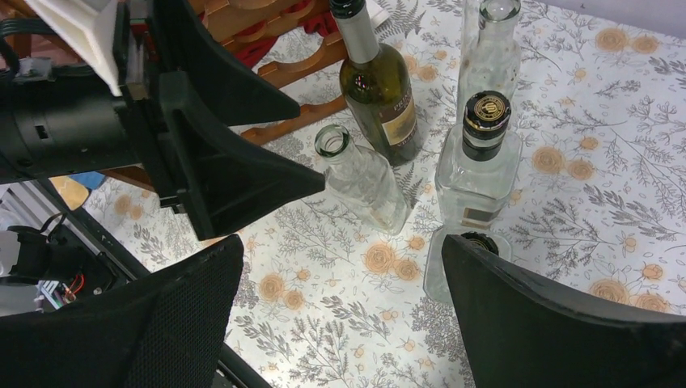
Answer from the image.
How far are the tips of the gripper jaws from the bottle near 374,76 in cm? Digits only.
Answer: 23.7
